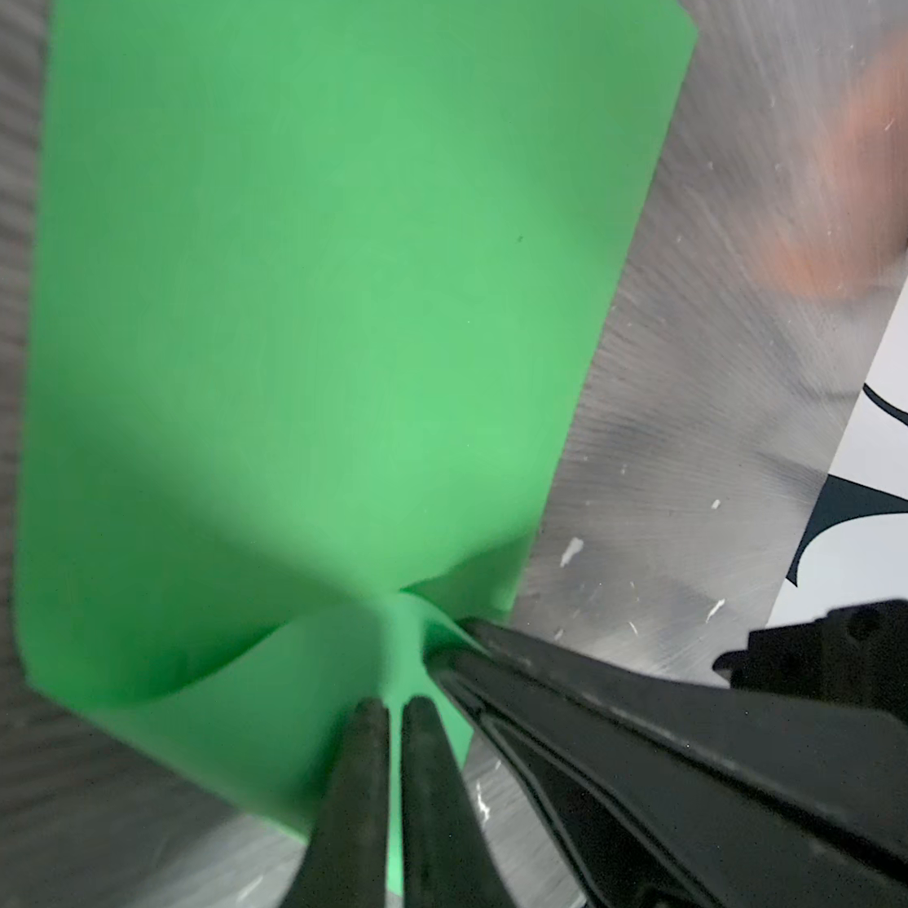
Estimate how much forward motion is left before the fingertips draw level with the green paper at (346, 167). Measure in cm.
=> 1.0
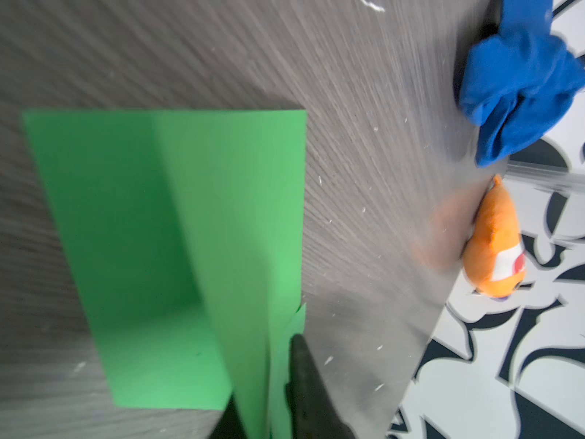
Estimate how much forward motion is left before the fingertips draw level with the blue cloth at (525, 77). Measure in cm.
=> 14.4
